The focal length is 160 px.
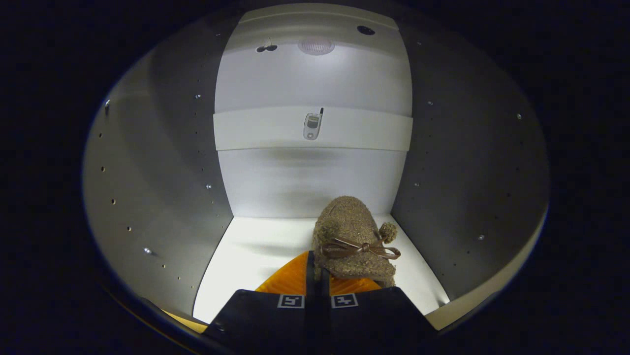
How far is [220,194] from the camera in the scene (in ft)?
0.81

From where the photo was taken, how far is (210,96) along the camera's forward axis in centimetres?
17.4

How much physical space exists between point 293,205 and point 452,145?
0.28 meters

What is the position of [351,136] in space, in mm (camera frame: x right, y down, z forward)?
(50, -84, 236)

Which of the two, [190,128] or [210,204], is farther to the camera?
[210,204]

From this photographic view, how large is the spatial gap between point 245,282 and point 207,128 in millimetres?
257

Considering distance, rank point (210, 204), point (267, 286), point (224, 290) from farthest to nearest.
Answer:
point (210, 204) > point (224, 290) > point (267, 286)

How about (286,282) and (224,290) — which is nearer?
(286,282)

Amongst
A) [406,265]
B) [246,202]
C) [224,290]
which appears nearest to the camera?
[224,290]

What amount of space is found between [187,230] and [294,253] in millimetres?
156

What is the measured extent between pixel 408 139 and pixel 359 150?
9.7 centimetres

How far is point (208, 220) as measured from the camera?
0.20 metres

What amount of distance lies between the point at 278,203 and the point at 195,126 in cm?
20.4

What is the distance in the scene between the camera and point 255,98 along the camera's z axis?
196 millimetres

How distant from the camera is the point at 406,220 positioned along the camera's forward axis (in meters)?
0.26

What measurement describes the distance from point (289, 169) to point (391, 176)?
183 millimetres

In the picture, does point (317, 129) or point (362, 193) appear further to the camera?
point (362, 193)

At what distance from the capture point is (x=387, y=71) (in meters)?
0.19

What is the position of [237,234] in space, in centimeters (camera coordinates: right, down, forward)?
(-14.2, 10.1, 24.4)

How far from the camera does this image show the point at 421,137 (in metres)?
0.21

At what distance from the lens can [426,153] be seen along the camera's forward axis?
206mm

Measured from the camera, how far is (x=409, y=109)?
21.9 cm

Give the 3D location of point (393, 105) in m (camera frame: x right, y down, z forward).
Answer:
(0.124, -0.148, 0.216)
